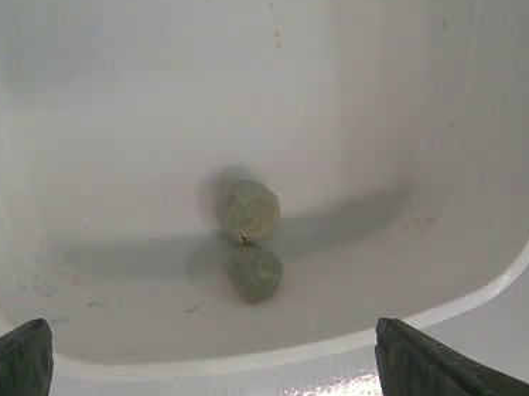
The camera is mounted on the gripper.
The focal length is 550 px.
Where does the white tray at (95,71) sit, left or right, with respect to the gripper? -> Left.
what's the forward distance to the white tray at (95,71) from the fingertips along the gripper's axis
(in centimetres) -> ~17 centimetres.
